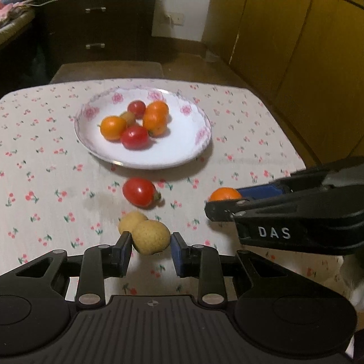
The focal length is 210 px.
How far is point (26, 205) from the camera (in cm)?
21.4
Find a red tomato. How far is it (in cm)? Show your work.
Position in the image: (140, 192)
Endpoints: (129, 179), (152, 205)
Size in pixels = sqrt((152 - 129)**2 + (205 - 179)**2) = 35 px
True size ~ 3.7 cm
Depth = focal length * true size / size in pixels = 210 * 3.7 / 35 = 22.2 cm
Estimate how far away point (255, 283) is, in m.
0.07
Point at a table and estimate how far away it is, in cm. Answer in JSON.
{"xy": [13, 168], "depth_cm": 24.1}
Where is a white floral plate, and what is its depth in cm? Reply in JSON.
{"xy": [181, 146], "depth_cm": 28.7}
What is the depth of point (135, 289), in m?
0.18
